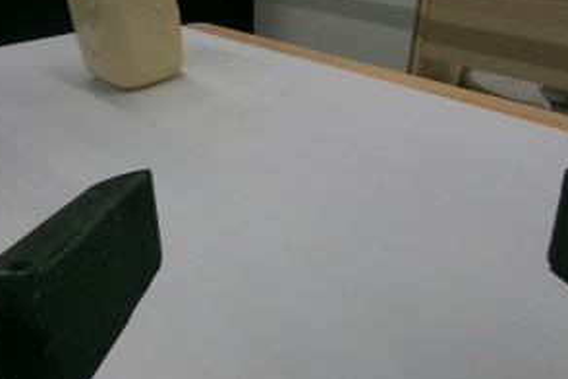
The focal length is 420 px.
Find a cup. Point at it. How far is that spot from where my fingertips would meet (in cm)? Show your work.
Where the fingertips would meet: at (350, 190), depth ≈ 11.2 cm
Cup: at (124, 8), depth ≈ 37.5 cm
Forward = object depth − fingertip depth = 37.5 − 11.2 = 26.3 cm
Right of the fingertips ≈ -18.2 cm
Down from the fingertips ≈ -14.4 cm
Total distance = √(forward² + right² + down²) = √(26.3² + (-18.2)² + (-14.4)²) = 35.1 cm
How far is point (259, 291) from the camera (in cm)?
20.9
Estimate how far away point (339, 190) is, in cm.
28.7
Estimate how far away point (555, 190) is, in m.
0.298
